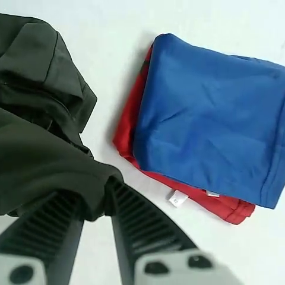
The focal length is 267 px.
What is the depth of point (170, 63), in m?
0.259
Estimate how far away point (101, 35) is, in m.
0.291
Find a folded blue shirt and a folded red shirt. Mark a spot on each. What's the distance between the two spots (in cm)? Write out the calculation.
Folded blue shirt: at (214, 118), depth ≈ 25.6 cm
Folded red shirt: at (186, 190), depth ≈ 27.4 cm
Difference in the image plane ≈ 7.6 cm
Depth difference = 27.4 - 25.6 = 1.8 cm
Distance = sqrt(difference in the image plane^2 + depth difference^2) = sqrt(7.6^2 + 1.8^2) = 7.8 cm
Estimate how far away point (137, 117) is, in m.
0.260
